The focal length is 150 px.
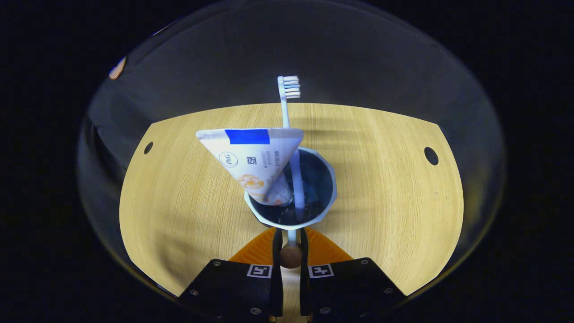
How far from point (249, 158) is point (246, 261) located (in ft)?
0.25

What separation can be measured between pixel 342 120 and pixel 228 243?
314 mm

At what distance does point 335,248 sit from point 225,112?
363mm

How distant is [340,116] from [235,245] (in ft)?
1.04

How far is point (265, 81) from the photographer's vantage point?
9.67 inches

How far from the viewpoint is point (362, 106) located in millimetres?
278

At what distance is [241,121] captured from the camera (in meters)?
0.28

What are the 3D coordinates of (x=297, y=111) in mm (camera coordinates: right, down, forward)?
(19, -126, 278)

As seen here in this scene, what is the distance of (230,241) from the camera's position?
172 millimetres

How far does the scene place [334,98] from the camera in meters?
0.28

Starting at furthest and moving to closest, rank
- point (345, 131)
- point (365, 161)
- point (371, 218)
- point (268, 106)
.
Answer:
point (268, 106)
point (345, 131)
point (365, 161)
point (371, 218)

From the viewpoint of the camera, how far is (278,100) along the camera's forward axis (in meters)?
0.30

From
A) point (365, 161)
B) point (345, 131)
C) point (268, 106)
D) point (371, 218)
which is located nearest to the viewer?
point (371, 218)

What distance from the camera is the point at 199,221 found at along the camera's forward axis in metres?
0.19

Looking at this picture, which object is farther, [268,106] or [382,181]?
[268,106]

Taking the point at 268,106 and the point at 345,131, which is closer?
the point at 345,131

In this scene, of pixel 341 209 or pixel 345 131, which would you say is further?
pixel 345 131

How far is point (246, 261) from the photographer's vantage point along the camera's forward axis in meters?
0.07

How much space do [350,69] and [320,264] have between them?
0.32 metres

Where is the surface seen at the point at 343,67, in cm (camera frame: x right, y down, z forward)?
(10.2, -20.4, 19.2)

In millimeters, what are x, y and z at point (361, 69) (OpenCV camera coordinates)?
(138, -204, 186)

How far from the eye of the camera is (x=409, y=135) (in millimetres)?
224

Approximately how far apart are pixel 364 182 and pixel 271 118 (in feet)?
0.72
